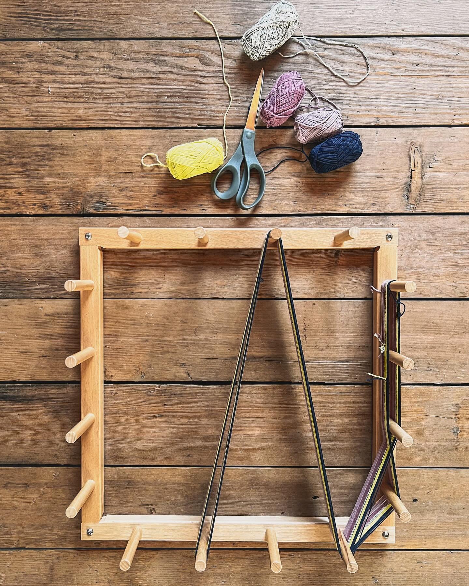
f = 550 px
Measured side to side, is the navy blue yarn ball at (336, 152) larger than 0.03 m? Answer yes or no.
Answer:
yes
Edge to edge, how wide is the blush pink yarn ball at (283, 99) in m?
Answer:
0.048 m
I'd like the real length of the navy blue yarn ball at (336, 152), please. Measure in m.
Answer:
0.081 m
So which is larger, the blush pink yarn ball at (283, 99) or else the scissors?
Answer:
the scissors
